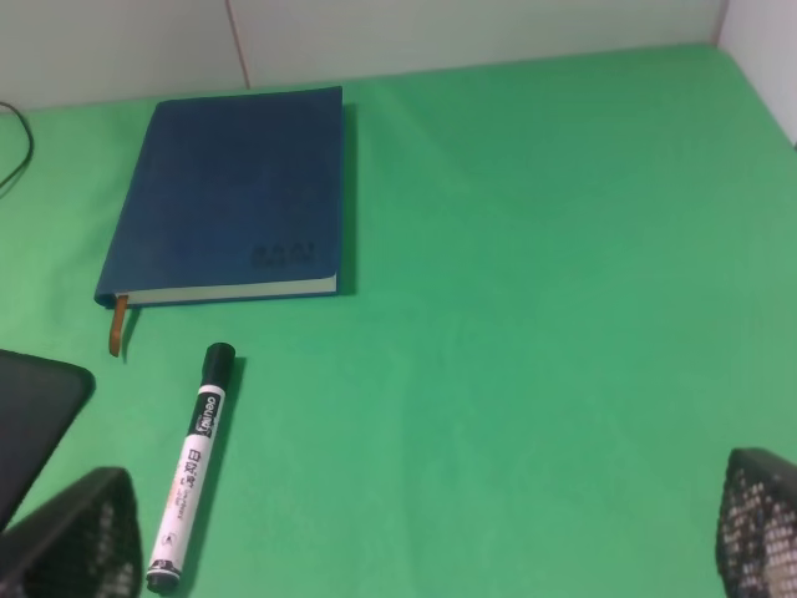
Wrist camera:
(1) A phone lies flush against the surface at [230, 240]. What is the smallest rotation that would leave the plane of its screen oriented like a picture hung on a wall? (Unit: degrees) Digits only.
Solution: 89
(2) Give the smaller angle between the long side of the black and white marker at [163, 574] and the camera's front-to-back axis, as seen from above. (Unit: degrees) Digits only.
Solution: 6
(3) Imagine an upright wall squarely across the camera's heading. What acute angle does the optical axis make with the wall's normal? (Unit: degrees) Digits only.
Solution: 47
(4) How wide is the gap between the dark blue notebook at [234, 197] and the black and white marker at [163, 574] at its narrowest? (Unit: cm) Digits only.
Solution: 4.7
